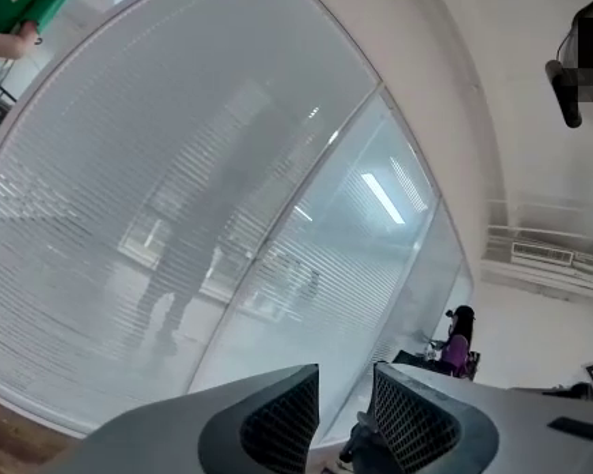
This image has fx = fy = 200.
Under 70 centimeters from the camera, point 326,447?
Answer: No
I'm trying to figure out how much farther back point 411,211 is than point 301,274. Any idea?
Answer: 35.2 centimeters
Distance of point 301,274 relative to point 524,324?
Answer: 362.4 centimeters
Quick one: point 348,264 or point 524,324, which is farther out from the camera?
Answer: Point 524,324
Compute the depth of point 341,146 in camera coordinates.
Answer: 93.7 centimeters
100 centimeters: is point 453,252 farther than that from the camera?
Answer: Yes
